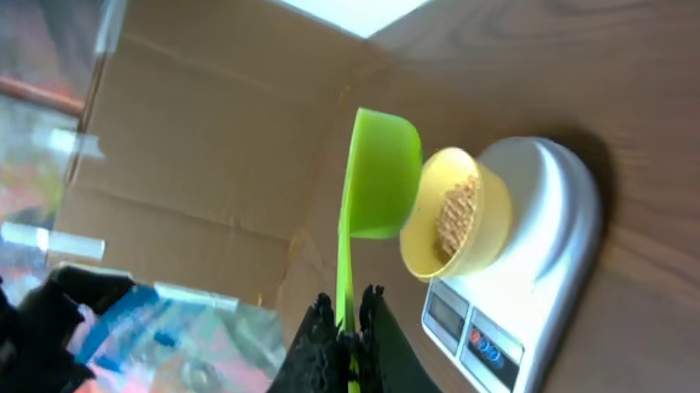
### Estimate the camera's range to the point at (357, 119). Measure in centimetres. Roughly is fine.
From where the picture was taken, the point at (357, 119) is about 12cm away.

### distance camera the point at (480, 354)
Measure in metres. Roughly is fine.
The estimated depth of the point at (480, 354) from the camera is 0.34m.

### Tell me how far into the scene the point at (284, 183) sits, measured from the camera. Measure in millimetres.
From where the picture was taken, the point at (284, 183) is about 1094mm away.

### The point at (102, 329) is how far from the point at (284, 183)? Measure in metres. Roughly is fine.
A straight line from the point at (284, 183) to the point at (102, 329) would be 0.63m long.

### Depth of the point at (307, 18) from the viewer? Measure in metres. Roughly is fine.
The point at (307, 18) has a depth from the camera of 1.01m.

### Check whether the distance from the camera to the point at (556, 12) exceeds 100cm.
nope

